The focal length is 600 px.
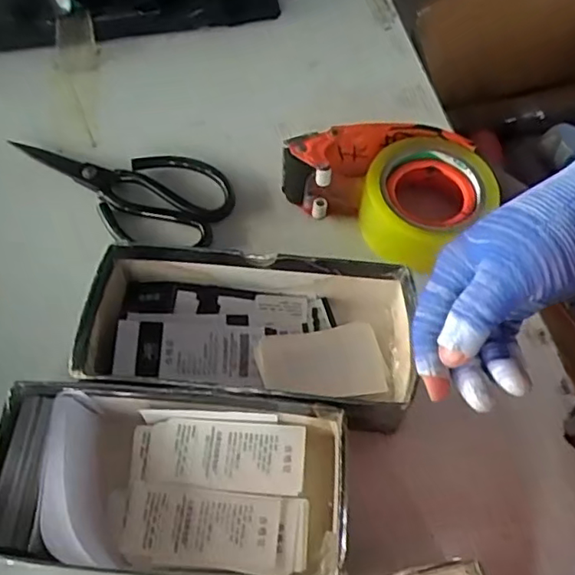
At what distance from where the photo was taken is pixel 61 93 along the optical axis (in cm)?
61.1

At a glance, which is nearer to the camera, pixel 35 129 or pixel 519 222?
pixel 519 222

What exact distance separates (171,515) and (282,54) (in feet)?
1.58

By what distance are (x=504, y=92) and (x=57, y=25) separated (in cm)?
123.4

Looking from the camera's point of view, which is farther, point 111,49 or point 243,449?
point 111,49

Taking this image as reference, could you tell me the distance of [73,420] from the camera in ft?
1.28

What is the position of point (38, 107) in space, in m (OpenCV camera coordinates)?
(-0.248, -0.179, 0.596)

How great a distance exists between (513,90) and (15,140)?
1359 millimetres

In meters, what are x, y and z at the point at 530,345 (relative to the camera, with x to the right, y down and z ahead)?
(0.189, 0.045, 0.465)

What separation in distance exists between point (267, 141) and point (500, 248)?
30.8cm

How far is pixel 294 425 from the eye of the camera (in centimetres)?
40.0

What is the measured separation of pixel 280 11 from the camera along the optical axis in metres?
0.69

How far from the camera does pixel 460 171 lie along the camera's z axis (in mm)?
495

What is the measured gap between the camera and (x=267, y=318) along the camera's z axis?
0.46 m

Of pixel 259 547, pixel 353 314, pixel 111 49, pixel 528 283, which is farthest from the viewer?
pixel 111 49

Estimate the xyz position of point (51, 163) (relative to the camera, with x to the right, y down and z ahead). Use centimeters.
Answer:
(-21.6, -11.3, 54.8)

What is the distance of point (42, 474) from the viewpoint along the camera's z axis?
0.36m

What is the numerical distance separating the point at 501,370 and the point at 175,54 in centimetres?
48.6

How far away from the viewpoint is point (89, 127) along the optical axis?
58.8 centimetres

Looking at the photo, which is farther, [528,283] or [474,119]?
[474,119]

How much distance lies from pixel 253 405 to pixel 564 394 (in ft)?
0.76

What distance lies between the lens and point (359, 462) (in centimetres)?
41.3

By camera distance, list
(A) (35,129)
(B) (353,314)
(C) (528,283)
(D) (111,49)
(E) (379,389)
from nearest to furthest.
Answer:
(C) (528,283) < (E) (379,389) < (B) (353,314) < (A) (35,129) < (D) (111,49)
